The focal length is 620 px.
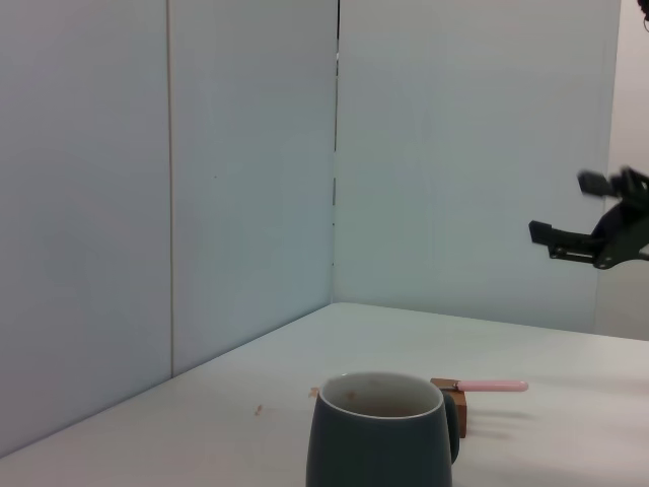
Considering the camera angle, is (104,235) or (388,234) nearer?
(104,235)

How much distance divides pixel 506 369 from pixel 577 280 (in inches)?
10.12

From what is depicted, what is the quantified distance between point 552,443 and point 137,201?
431 millimetres

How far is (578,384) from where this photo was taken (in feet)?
2.163

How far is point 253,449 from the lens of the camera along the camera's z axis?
505 mm

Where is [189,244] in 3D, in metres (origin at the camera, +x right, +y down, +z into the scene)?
(-0.140, -0.002, 0.674)

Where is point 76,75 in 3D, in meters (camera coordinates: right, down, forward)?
(-0.202, -0.143, 0.523)

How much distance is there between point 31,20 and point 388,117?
1.916 ft

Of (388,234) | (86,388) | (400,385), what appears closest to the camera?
(400,385)

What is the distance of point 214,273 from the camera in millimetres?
719

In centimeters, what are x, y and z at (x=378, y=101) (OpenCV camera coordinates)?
(9.5, -22.5, 96.4)

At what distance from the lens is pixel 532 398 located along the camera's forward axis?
2.031ft

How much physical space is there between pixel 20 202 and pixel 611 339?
0.723 meters

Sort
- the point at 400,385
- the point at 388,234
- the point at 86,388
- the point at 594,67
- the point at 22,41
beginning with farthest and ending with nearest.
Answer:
1. the point at 388,234
2. the point at 594,67
3. the point at 86,388
4. the point at 22,41
5. the point at 400,385

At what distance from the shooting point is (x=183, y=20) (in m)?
0.641

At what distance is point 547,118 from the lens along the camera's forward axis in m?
0.880

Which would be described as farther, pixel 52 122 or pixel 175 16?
pixel 175 16

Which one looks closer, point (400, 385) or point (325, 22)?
point (400, 385)

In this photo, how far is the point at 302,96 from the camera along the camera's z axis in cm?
88.5

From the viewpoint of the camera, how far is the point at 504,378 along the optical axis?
2.208 feet

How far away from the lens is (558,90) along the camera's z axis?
2.858 feet

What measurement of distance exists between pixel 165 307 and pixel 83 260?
0.124 metres

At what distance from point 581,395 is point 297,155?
1.569 feet
